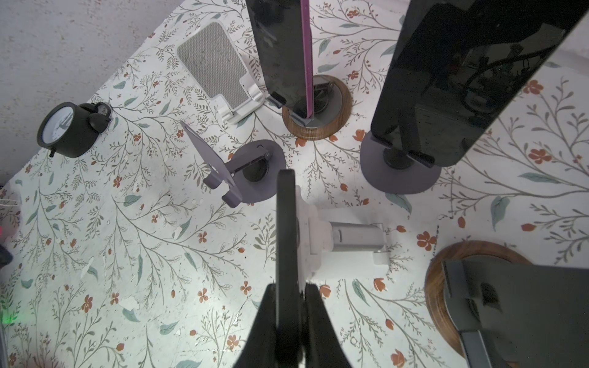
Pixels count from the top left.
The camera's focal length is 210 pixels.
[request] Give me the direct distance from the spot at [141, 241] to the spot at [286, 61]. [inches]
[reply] I get 11 inches.
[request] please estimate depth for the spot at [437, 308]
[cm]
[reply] It's 18 centimetres away.
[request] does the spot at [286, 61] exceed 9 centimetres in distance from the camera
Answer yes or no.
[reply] Yes
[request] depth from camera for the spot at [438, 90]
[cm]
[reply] It's roughly 13 centimetres from the lens.
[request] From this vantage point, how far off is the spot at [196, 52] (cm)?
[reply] 24 centimetres or so.
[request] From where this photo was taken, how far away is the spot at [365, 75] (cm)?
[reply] 28 centimetres or so.
